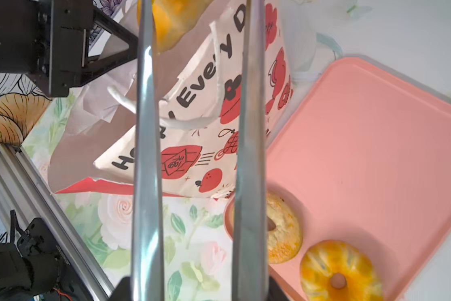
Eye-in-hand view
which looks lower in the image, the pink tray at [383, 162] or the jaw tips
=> The jaw tips.
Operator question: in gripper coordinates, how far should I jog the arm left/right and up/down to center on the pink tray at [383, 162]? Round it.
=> 24cm right, 10cm down.
